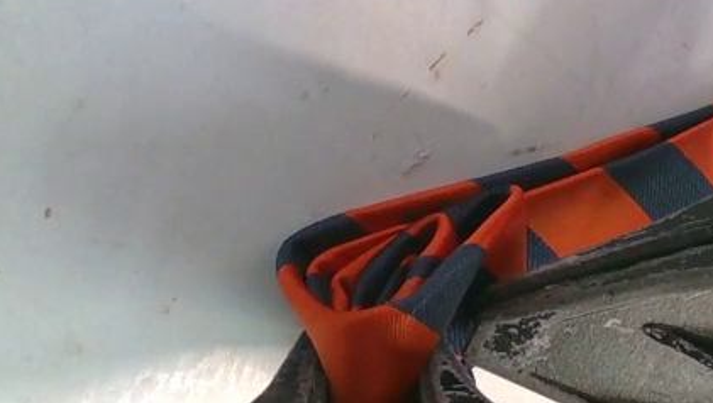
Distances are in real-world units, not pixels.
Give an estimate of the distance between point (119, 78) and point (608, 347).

3.8 inches

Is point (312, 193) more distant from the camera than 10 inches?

no

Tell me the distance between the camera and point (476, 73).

6.2 inches

